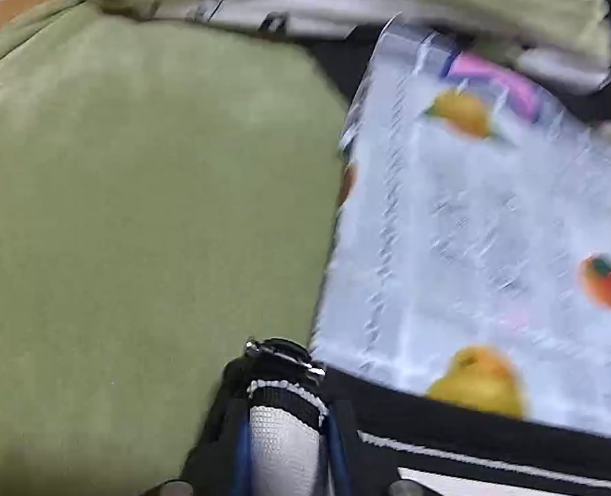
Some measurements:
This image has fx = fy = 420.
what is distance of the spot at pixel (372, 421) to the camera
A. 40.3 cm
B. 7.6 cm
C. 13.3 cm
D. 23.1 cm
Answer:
C
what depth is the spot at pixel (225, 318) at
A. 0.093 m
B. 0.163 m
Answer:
B
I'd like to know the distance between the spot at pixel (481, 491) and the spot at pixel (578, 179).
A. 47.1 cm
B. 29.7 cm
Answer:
B
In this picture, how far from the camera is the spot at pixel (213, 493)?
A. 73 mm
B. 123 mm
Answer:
A
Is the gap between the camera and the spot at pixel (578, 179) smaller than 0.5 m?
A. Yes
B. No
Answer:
A
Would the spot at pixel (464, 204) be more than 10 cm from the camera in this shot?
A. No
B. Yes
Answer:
B
